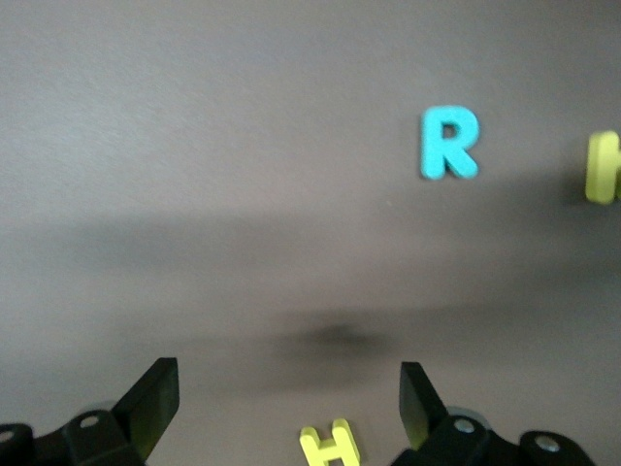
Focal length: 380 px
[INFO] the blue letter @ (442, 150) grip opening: 1.0 in
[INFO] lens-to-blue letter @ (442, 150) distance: 7.2 in
